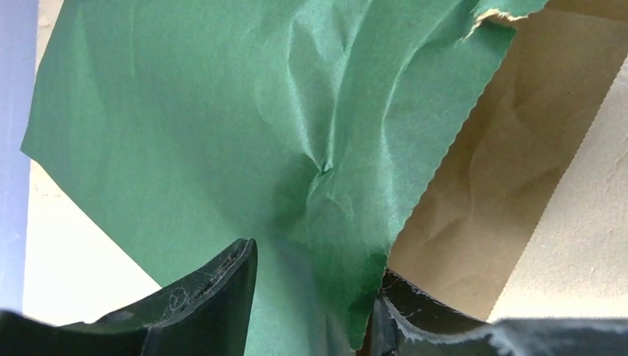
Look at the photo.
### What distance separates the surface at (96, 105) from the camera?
10.0 in

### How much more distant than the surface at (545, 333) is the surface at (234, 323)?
2.9 in

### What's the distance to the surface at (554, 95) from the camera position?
8.7 in

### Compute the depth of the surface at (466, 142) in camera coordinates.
9.4 in

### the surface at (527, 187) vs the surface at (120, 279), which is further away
the surface at (120, 279)

